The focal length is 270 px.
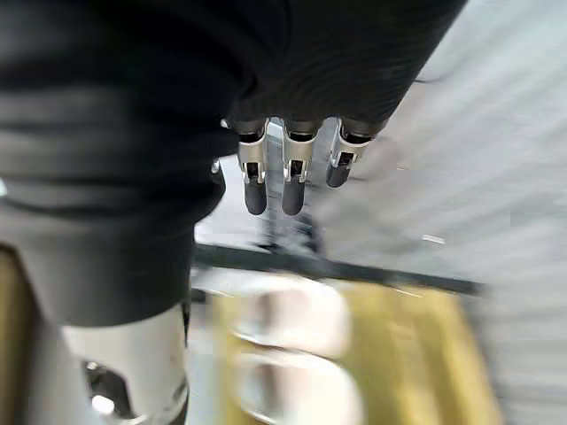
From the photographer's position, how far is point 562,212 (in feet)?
1.51

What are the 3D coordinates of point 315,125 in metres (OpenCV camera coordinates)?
(0.016, -0.039, 0.107)

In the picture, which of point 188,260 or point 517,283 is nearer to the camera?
point 188,260

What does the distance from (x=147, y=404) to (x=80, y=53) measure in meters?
0.07

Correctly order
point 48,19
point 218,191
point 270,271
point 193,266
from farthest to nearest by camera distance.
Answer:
point 270,271 > point 193,266 > point 218,191 > point 48,19

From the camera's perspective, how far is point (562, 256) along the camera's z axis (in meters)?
0.45

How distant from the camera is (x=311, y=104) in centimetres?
6.5

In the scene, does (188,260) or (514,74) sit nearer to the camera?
(188,260)

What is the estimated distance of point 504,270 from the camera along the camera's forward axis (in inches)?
20.46

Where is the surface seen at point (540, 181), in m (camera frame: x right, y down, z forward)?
(0.491, -0.074, 0.490)

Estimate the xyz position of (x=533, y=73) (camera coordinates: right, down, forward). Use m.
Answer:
(0.508, -0.292, 0.515)

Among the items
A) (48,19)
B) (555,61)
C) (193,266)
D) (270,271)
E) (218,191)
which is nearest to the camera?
(48,19)

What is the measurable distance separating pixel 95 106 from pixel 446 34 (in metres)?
0.91

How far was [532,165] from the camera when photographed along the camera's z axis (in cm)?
50.3

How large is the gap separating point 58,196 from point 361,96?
6.4 cm

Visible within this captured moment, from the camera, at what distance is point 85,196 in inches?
1.65

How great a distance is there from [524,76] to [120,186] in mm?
771

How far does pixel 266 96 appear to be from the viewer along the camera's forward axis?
61 mm

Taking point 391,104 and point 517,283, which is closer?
point 391,104

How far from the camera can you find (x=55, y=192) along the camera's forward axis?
41 mm

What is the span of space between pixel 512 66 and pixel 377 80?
73.7 centimetres

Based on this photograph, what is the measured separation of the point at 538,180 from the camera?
494mm
